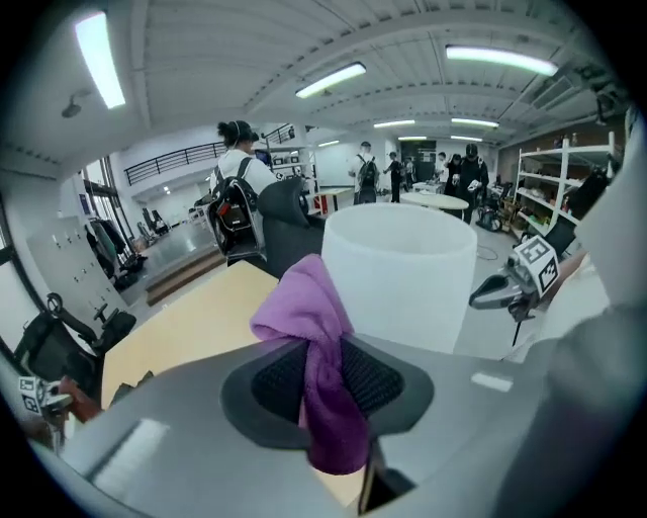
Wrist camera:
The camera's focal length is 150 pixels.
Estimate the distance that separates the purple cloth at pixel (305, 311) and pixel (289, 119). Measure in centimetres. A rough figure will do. 474 centimetres.
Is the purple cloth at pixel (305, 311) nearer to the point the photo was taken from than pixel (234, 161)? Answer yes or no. Yes.
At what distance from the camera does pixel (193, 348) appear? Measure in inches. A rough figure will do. 15 inches.
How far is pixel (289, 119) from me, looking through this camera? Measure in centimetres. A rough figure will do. 307 centimetres.
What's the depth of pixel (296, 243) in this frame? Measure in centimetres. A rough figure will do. 59 centimetres.
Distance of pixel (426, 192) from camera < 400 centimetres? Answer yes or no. Yes.
